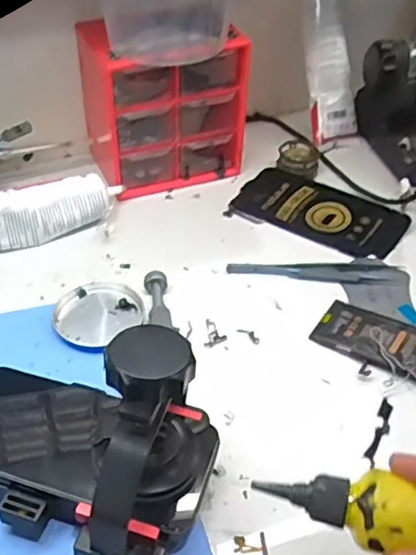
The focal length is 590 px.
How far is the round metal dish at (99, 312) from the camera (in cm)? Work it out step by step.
Edges: (52, 317), (146, 317)
Physical size ≈ 6.7 cm
Size in the image = 146 - 52 = 94 px
Depth = focal length · physical size / size in the image = 590 · 6.7 / 94 = 42.1 cm
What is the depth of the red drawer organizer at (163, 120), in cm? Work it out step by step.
Edges: (102, 20), (104, 177)
Physical size ≈ 14.3 cm
Size in the image = √((104 - 102)² + (177 - 20)²) = 157 px
Depth = focal length · physical size / size in the image = 590 · 14.3 / 157 = 53.7 cm
